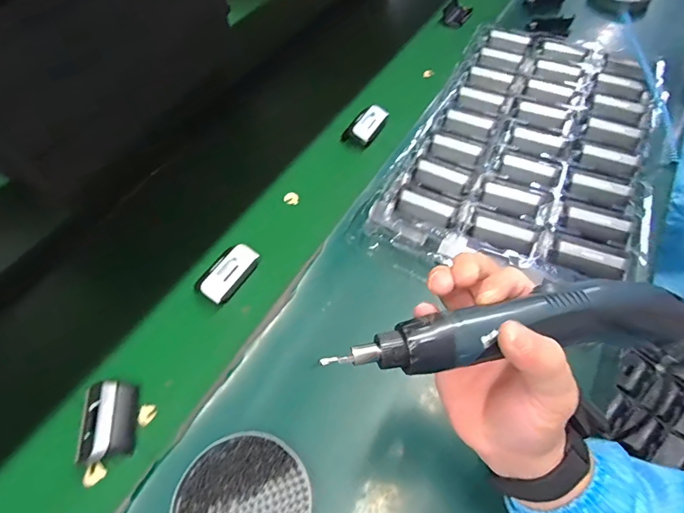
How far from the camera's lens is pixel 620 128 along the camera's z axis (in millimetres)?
583

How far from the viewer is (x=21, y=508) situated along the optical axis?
1.454 feet

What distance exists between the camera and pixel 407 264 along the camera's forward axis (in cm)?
51.0

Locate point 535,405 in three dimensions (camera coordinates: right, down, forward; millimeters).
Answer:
(112, 86, 254)

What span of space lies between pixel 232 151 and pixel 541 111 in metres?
0.48

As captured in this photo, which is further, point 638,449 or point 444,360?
point 638,449

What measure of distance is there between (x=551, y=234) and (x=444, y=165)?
159mm

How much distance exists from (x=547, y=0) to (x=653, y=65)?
322 millimetres

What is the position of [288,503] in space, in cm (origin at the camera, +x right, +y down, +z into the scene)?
(-4.5, 21.0, 37.1)

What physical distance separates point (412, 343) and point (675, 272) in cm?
82.8

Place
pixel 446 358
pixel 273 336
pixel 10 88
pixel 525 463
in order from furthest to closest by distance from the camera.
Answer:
pixel 10 88, pixel 273 336, pixel 525 463, pixel 446 358

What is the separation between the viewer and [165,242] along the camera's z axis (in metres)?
0.66

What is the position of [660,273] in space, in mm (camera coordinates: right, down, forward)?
(603, 32, 824)

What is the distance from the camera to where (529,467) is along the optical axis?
11.36 inches

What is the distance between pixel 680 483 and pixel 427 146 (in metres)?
0.42

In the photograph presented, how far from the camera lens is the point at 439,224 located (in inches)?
19.72

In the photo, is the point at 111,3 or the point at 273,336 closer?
the point at 273,336

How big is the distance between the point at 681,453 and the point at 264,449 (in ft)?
2.42

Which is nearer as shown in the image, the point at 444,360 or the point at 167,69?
the point at 444,360

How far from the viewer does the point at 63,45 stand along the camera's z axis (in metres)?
0.55

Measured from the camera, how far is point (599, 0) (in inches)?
35.00

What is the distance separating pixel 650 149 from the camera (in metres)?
0.59

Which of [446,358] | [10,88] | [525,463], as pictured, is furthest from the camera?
[10,88]
